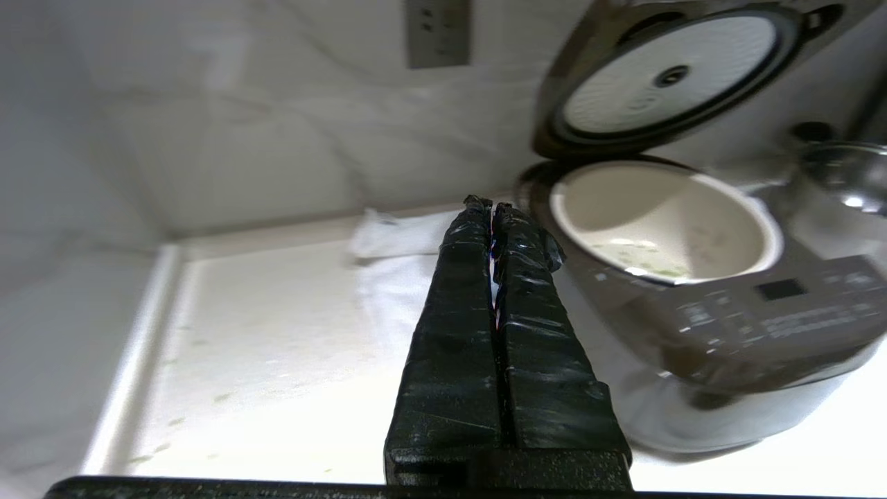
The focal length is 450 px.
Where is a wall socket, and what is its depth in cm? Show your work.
Pixel: (426, 44)
Endpoints: (407, 34), (470, 34)
Apparent span = 470 - 407 = 63 px
Real span ≈ 8.4 cm
Distance from the camera = focal length * real span / apparent span = 450 * 8.4 / 63 = 60.0 cm
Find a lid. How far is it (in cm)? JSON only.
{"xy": [642, 80], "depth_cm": 43.8}
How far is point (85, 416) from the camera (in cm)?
43.0
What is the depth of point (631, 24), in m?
0.343
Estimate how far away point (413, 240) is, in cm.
67.8
